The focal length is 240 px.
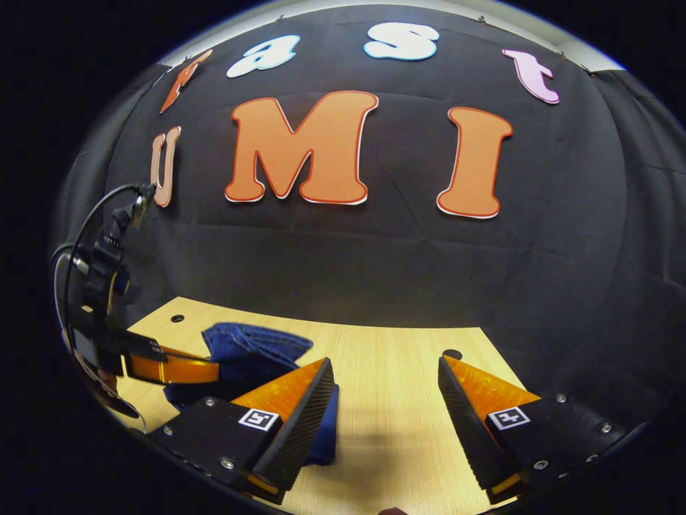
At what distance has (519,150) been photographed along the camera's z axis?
413 mm

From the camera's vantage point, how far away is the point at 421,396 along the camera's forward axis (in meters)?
0.366

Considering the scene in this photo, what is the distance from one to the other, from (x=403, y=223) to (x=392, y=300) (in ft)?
0.822

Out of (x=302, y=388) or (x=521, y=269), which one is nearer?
(x=302, y=388)

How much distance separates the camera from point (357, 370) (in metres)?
0.464

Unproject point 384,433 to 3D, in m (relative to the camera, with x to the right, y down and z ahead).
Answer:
(0.053, 0.336, 0.274)

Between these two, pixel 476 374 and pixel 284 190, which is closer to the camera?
pixel 476 374

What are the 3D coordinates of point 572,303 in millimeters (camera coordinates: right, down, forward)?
(684, 157, 421)

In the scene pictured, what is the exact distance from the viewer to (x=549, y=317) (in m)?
0.488

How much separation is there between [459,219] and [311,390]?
0.550 m

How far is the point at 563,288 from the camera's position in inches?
17.96

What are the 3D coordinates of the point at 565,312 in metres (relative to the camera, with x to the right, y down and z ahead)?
(0.674, 0.194, 0.437)

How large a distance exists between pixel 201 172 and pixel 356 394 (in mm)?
770

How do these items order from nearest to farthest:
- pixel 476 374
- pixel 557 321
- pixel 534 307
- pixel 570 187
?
pixel 476 374
pixel 570 187
pixel 557 321
pixel 534 307

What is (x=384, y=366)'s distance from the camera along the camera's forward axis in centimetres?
47.7

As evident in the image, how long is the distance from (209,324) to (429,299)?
71.1 centimetres

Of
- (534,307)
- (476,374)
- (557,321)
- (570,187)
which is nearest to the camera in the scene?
(476,374)

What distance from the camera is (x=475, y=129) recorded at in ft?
1.369

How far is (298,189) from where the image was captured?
546 millimetres

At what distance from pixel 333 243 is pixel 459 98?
55.7cm

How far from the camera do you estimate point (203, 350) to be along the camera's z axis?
1.645 ft

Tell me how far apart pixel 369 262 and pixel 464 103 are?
554 mm

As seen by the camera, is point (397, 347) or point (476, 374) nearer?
point (476, 374)
